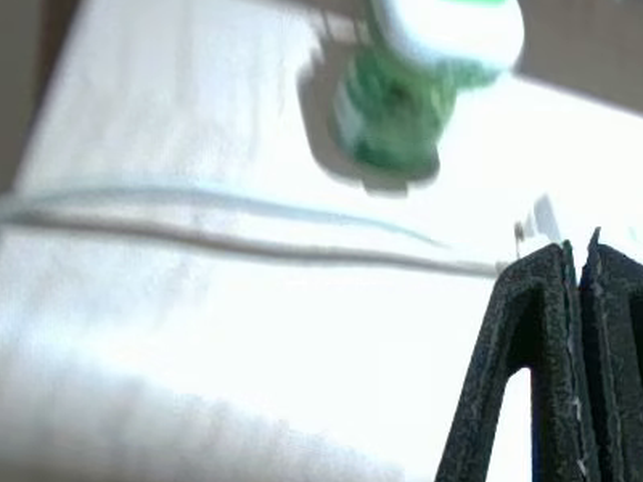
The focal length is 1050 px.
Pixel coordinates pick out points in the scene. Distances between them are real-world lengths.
How much distance lies between the point at (163,323) and the point at (433,167), point to point? Answer: Around 129mm
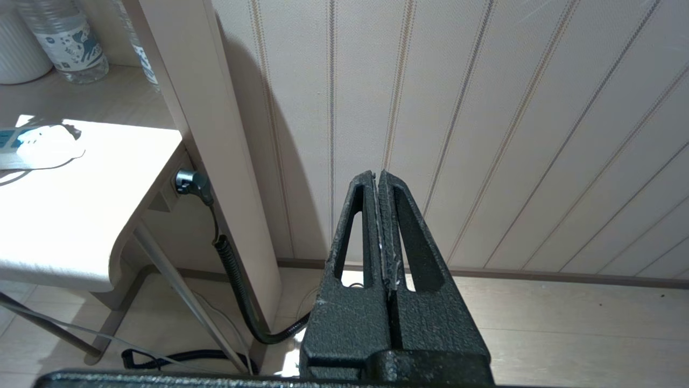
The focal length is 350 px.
How much distance lies between the point at (350,78) and the point at (337,140), point to point? Answer: Around 147mm
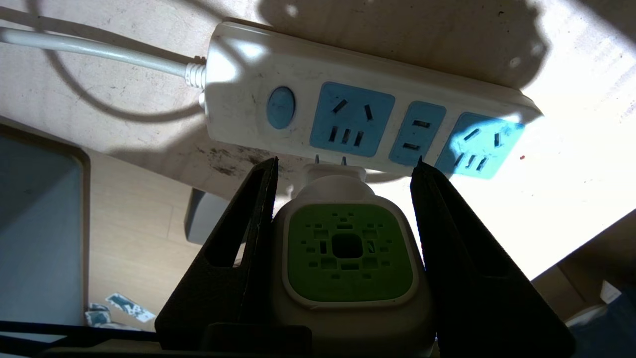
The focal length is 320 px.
How much distance lies between the point at (395,277) and the point at (447,80), point to point? Answer: Around 111mm
